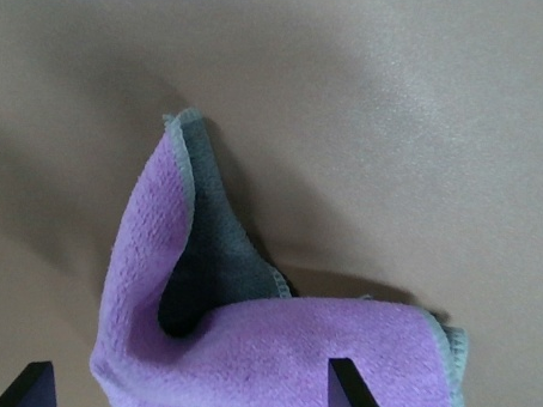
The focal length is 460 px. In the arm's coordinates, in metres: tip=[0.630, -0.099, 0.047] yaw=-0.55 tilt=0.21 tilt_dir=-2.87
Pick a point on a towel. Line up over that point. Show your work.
Towel: at (217, 393)
Where the gripper would land: (193, 365)
Gap right in the image ≈ 0.011 m
Gap up in the image ≈ 0.001 m
Image right, in the arm's axes = (cos(yaw), sin(yaw)) = (cos(-0.55), sin(-0.55)) = (0.853, -0.523)
Image up, in the arm's axes = (-sin(yaw), cos(yaw)) = (0.523, 0.853)
Move = gap right × image right + gap up × image up = 0.011 × (0.853, -0.523) + 0.001 × (0.523, 0.853) = (0.010, -0.005) m
New position = tip + move = (0.630, -0.099) + (0.010, -0.005) = (0.640, -0.104) m
Distance to move = √(0.010² + (-0.005)²) = 0.011 m
Lined up before moving (within 0.02 m)? 0.011 < 0.02, so yes
